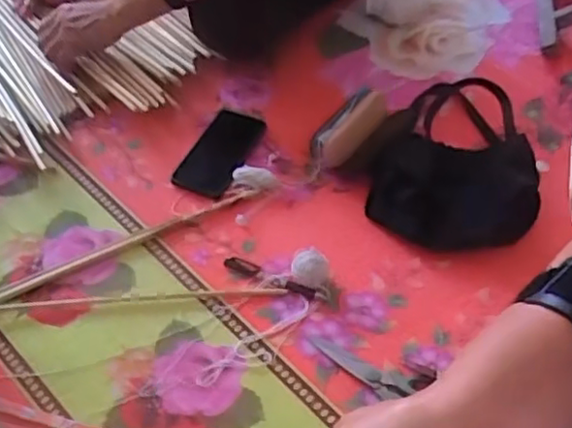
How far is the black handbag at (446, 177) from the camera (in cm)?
91.5
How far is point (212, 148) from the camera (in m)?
0.932
